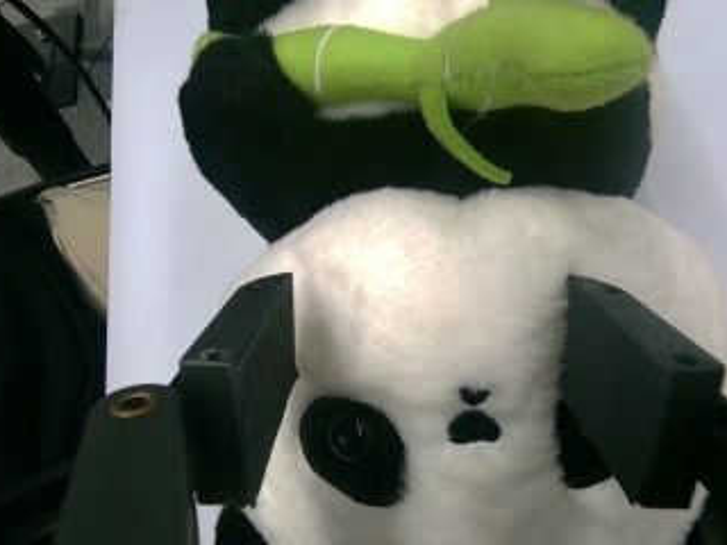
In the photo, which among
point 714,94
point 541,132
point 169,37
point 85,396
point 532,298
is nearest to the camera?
point 532,298

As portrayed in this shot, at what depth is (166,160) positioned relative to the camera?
0.255 meters

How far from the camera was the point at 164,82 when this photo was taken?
27.4 centimetres

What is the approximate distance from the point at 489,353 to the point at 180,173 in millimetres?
205

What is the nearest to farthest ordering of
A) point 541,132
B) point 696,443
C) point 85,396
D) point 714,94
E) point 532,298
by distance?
point 696,443 → point 532,298 → point 541,132 → point 714,94 → point 85,396

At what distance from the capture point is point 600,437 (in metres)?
0.074

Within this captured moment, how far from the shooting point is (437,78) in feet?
0.335

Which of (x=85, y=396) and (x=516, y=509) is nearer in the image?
(x=516, y=509)

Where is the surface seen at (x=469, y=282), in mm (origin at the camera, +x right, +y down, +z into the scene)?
(21, 2, 97)

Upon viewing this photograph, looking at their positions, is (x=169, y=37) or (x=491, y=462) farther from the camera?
(x=169, y=37)

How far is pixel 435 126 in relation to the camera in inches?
4.16

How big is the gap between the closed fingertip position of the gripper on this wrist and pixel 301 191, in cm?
4.2

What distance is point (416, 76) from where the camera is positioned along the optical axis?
0.108 meters

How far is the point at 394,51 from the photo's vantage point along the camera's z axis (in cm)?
11.2

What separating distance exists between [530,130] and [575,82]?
0.039 meters

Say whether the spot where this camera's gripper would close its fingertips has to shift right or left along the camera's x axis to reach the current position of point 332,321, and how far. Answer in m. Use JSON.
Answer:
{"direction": "left", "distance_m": 0.017}

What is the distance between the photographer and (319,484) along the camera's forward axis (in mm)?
109

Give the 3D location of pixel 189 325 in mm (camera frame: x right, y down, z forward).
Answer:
(-77, 24, 220)

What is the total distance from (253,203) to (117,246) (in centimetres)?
14.0

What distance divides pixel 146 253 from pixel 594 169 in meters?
0.199

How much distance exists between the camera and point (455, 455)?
0.322ft

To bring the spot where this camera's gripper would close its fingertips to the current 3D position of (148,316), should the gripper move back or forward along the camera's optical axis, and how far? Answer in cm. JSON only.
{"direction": "forward", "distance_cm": 11.2}

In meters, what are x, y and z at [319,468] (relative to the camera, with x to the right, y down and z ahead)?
(-0.009, 0.041, 0.103)

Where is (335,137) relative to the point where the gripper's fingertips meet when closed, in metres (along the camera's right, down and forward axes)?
(-0.019, -0.040, 0.010)

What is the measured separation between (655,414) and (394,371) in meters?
0.046

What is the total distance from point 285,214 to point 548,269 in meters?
0.071
